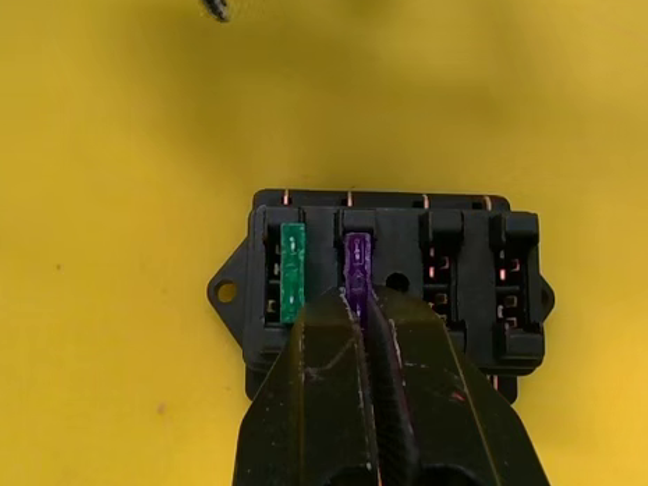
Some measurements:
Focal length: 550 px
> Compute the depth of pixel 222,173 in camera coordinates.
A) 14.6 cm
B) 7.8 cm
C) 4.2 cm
A)
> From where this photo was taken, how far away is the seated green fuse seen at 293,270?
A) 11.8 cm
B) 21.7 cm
A)
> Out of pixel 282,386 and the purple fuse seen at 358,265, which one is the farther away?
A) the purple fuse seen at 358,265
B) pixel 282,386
A)
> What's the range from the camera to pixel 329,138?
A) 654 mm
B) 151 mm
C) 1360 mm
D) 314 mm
B)
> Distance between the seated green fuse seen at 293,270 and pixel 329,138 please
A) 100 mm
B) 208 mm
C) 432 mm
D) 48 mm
D)
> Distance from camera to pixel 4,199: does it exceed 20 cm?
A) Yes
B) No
B)
